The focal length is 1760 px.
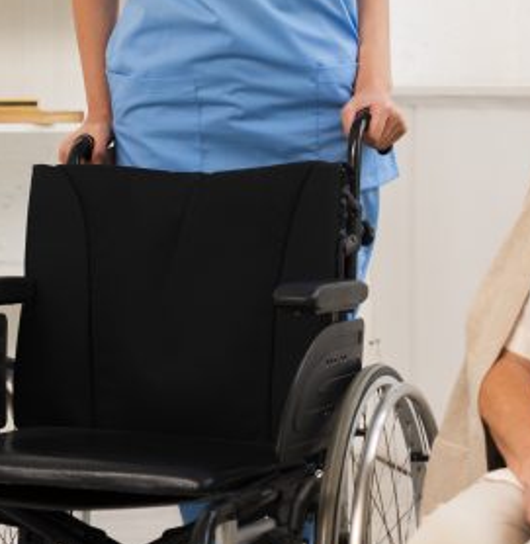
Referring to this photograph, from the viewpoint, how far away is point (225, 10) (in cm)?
225

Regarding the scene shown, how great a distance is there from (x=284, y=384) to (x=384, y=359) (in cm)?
197

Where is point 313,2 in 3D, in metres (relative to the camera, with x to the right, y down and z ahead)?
(0.06, -0.35, 2.27)

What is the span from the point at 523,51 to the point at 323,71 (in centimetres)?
175

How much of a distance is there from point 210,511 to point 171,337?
46 centimetres

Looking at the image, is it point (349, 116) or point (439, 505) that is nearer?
point (439, 505)

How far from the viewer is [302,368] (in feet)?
6.15

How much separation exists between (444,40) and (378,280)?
0.58m

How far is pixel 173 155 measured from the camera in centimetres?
231

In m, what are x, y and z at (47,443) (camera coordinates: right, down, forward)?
(-0.24, 0.19, 1.98)

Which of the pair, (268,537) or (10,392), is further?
(10,392)

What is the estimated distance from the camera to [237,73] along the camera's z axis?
88.9 inches

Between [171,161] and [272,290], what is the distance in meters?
0.30

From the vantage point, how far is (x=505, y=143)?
339 cm

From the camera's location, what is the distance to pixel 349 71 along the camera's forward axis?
230cm

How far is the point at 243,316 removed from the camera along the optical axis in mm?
2124

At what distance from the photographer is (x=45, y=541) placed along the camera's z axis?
2171 mm

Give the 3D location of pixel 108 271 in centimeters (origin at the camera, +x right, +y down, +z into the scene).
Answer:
(-19, 0, 219)

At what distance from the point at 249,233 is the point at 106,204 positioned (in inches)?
7.6

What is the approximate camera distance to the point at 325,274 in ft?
6.76
